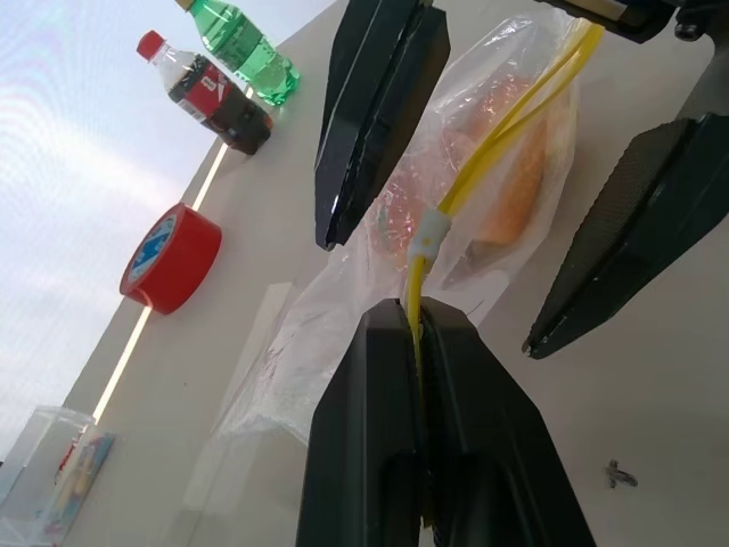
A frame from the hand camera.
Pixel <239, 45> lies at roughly 49.9 cm from the camera.
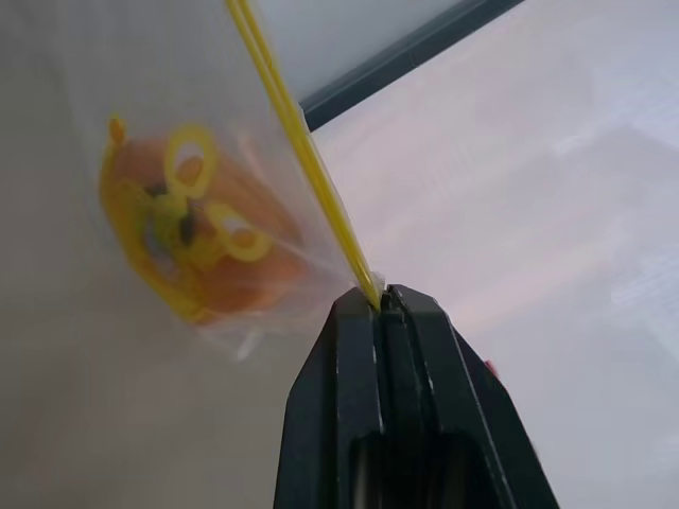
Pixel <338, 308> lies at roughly 7.8 cm from the camera.
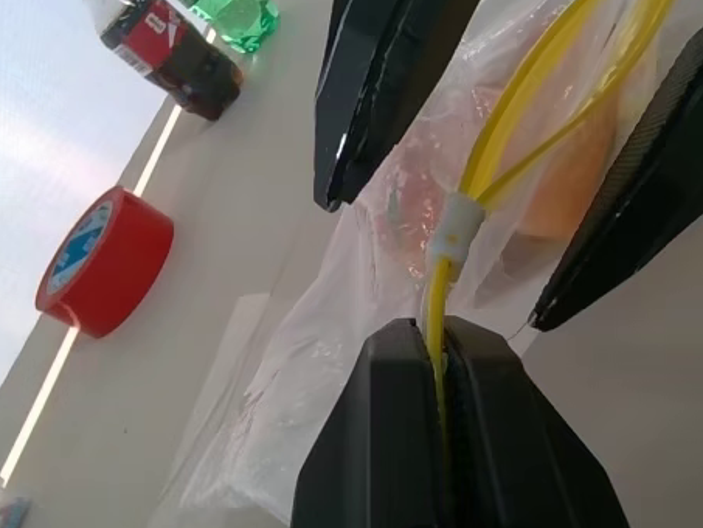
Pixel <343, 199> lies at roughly 9.6 cm from the camera.
